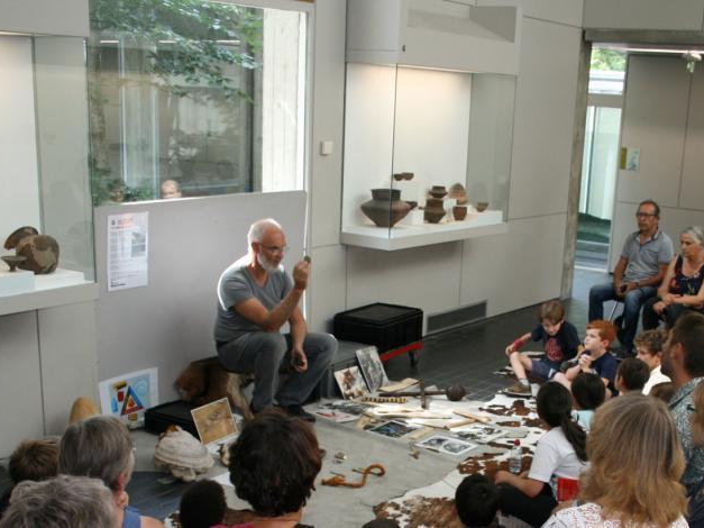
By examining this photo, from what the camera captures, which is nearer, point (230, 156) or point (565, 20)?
point (230, 156)

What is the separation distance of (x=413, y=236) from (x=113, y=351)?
116 inches

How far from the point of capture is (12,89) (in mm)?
5586

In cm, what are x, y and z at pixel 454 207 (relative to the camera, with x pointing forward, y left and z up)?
(905, -98, 54)

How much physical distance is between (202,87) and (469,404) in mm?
3060

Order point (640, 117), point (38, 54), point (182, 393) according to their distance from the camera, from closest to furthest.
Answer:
1. point (38, 54)
2. point (182, 393)
3. point (640, 117)

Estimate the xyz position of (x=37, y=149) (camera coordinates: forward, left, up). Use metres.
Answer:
(5.72, 1.84, 0.67)

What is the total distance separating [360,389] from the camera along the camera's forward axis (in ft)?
24.1

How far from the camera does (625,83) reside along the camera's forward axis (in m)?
12.9

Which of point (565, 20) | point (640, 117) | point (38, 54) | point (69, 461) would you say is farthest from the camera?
point (640, 117)

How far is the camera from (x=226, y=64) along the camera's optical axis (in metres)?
7.07

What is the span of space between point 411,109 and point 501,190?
159 centimetres

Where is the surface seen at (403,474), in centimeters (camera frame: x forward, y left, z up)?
(578, -32, -128)

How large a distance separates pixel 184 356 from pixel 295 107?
7.14 ft

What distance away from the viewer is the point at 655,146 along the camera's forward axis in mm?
12693

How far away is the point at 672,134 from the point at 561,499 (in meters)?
9.18

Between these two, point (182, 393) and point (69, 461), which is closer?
point (69, 461)

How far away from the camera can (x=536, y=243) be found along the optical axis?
10752 millimetres

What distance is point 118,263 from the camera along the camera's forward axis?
6.29m

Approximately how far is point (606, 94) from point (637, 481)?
11.6m

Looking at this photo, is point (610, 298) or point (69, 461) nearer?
point (69, 461)

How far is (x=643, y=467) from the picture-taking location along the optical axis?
8.86 ft

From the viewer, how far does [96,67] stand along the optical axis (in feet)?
20.2
